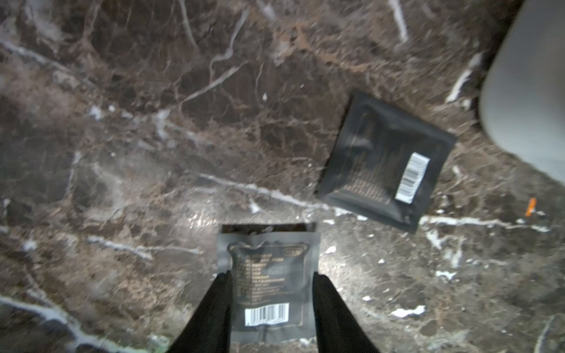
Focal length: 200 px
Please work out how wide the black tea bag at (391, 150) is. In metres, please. 0.087
